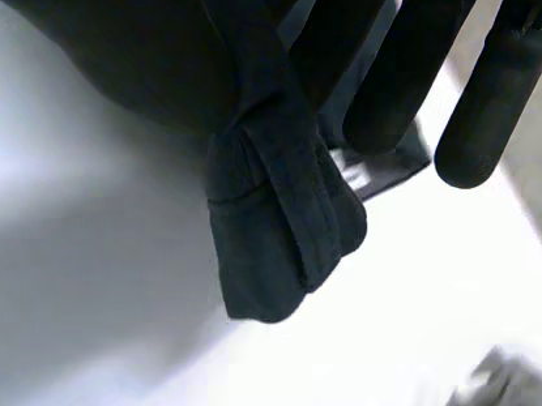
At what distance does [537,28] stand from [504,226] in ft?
1.65

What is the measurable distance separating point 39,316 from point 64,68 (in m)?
0.12

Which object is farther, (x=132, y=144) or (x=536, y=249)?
(x=536, y=249)

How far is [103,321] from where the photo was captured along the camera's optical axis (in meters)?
0.23

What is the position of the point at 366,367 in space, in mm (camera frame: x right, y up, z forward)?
(60, -102, 322)

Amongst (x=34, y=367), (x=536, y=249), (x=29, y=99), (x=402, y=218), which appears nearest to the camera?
(x=34, y=367)

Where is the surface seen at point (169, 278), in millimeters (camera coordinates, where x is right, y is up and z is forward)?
(-49, -36, 256)

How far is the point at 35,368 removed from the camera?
204 mm

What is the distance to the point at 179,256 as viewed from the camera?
0.867 ft

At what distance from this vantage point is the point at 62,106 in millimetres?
254

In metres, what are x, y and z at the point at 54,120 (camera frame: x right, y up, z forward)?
(-0.102, 0.039, 0.248)

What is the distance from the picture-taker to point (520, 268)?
0.55 metres

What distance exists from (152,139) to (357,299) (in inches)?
6.57

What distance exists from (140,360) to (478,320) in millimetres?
316

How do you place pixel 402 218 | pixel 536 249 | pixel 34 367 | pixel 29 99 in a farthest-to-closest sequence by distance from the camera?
pixel 536 249 > pixel 402 218 > pixel 29 99 > pixel 34 367

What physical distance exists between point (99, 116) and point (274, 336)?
0.484ft

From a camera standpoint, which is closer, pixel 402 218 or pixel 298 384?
pixel 298 384

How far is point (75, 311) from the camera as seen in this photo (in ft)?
0.73

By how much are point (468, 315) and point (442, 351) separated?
63mm

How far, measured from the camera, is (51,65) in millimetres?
258

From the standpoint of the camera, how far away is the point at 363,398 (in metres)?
0.31

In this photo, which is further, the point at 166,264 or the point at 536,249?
the point at 536,249

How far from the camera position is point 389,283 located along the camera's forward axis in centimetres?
37.1
